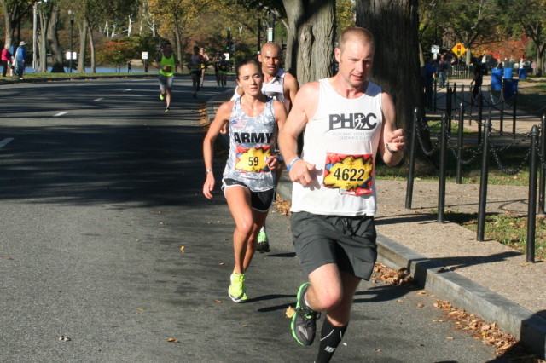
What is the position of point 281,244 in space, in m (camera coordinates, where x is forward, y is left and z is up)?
(9.39, -0.09, -0.64)

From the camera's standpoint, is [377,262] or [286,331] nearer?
[286,331]

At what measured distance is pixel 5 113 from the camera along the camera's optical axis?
2367cm

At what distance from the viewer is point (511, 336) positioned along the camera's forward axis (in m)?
6.13

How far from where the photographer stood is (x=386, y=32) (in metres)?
14.5

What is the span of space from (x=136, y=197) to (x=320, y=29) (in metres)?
10.2

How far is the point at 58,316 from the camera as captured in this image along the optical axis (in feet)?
20.7

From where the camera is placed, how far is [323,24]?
69.1 ft

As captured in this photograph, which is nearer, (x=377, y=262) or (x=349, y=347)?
(x=349, y=347)

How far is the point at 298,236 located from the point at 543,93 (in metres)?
40.6

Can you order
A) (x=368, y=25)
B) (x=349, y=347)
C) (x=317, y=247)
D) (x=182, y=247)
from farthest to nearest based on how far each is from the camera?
(x=368, y=25), (x=182, y=247), (x=349, y=347), (x=317, y=247)

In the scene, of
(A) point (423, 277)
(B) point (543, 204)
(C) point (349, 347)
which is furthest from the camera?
(B) point (543, 204)

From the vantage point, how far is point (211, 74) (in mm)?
77438

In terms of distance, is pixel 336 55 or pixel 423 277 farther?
pixel 423 277

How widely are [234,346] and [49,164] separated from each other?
379 inches

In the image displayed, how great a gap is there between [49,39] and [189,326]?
6599cm

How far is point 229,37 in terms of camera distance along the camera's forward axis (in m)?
73.6

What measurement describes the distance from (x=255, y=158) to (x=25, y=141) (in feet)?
37.3

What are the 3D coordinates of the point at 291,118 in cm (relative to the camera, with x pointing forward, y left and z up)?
(519, -10, 35)

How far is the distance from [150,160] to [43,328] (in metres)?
9.84

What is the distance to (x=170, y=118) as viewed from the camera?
24531 mm

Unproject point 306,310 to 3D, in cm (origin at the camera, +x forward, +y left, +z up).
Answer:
(516, -19, -71)

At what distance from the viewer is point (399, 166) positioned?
48.9 feet
